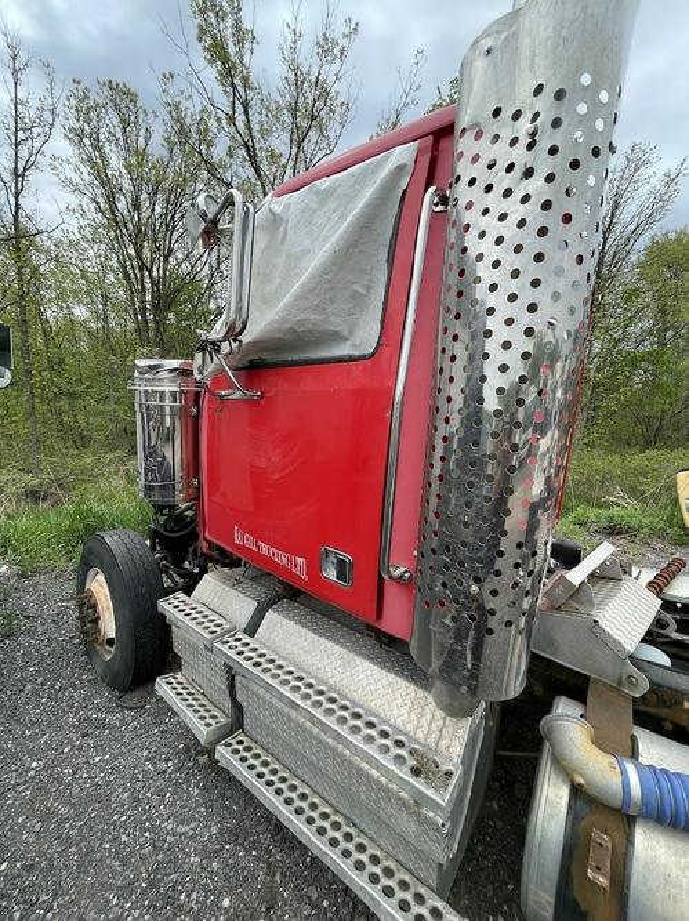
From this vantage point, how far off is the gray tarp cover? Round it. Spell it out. one hundred ninety-one centimetres
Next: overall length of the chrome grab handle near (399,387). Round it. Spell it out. one hundred twenty-three centimetres
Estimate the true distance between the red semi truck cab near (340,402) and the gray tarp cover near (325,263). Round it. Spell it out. fifty centimetres
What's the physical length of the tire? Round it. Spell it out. ninety centimetres
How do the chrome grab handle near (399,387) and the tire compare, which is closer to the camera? the chrome grab handle
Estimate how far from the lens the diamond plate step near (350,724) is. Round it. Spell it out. one hundred seventy-nine centimetres
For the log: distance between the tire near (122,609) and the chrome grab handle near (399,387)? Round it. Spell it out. two hundred fourteen centimetres
